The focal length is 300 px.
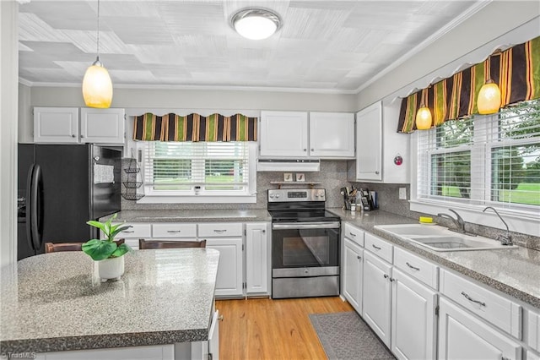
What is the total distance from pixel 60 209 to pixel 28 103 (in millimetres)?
1540

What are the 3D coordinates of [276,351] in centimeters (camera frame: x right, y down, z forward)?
(5, 130, 227)

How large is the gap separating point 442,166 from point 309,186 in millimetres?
1600

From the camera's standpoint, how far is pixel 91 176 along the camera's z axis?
9.01 ft

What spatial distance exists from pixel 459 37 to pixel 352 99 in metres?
1.71

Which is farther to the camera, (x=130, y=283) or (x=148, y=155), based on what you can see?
(x=148, y=155)

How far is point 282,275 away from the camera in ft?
10.3

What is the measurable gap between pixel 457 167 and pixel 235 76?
2272 mm

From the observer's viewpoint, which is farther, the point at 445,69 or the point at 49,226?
the point at 49,226

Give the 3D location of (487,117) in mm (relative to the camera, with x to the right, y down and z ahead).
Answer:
(1528, -436, 2113)

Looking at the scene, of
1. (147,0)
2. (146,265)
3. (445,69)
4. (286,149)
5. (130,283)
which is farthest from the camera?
(286,149)

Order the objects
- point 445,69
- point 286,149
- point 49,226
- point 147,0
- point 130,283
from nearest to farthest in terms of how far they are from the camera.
point 130,283 → point 147,0 → point 445,69 → point 49,226 → point 286,149

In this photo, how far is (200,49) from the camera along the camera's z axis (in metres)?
2.53

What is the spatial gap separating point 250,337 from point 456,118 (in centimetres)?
232

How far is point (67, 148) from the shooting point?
2705 mm

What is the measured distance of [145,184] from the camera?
11.9 feet

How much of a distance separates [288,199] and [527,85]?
8.36 ft

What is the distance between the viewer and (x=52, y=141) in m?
3.32

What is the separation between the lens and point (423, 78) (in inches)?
96.4

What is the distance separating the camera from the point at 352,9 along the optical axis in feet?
6.40

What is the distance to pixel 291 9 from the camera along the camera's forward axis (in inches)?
76.4

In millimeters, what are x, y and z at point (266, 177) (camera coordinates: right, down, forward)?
(-48, -27, 3779)
